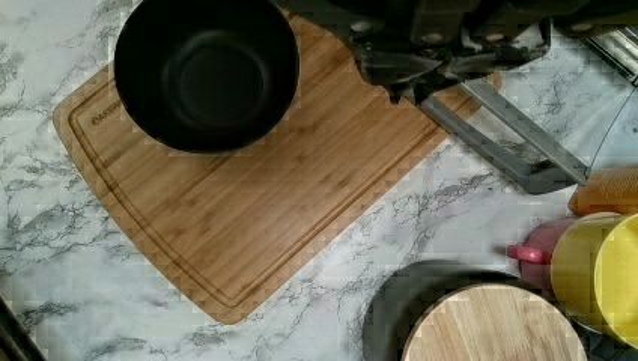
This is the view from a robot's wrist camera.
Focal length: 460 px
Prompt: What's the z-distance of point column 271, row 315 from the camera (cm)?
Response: About 48.9 cm.

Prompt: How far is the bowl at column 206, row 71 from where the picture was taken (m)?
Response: About 0.491 m.

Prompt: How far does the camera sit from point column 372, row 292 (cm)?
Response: About 49.8 cm.

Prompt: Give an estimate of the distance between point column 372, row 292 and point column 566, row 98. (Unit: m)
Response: About 0.313 m.

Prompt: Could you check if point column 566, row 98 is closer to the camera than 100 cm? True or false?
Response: True.

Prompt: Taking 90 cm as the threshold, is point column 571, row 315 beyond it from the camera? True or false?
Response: False.

